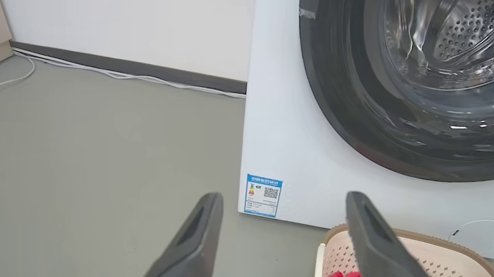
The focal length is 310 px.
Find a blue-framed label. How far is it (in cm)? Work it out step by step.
Position in the image: (263, 189)
Edges: (246, 193), (279, 199)
Apparent size = √((279 − 246)² + (199 − 193)²) = 34 px
True size ≈ 7.3 cm
Distance from the camera = focal length × true size ÷ apparent size = 310 × 7.3 ÷ 34 = 66.6 cm
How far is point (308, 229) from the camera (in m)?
0.727
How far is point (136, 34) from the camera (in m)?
1.121
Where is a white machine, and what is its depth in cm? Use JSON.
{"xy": [471, 128], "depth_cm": 49.4}
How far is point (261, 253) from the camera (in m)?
0.661
